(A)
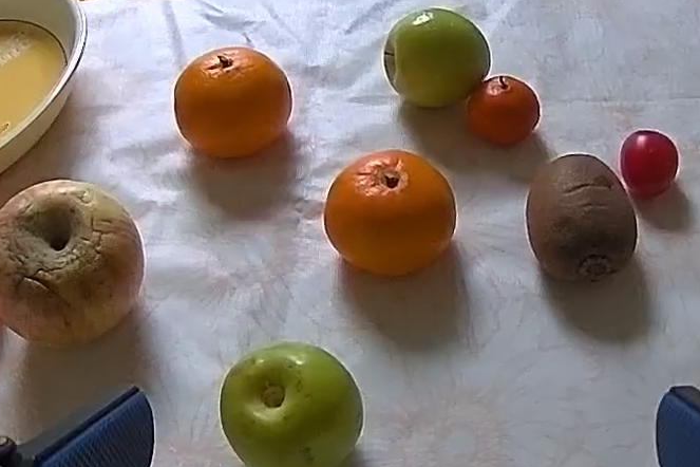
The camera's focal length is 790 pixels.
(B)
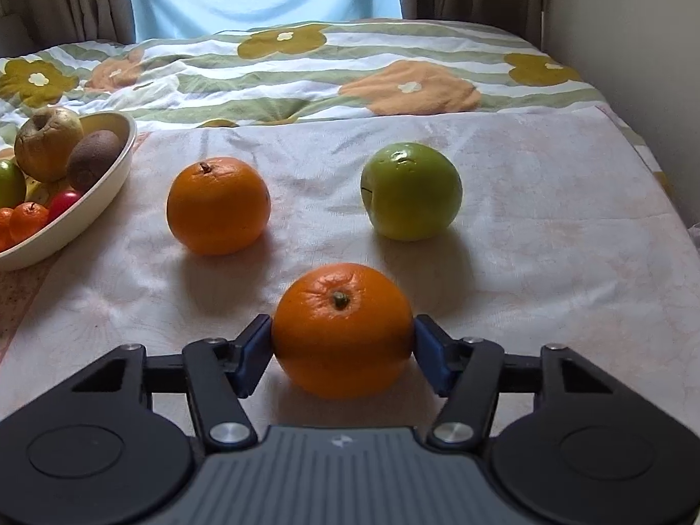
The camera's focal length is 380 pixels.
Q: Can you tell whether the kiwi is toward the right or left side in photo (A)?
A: Right.
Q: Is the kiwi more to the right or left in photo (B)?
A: Left.
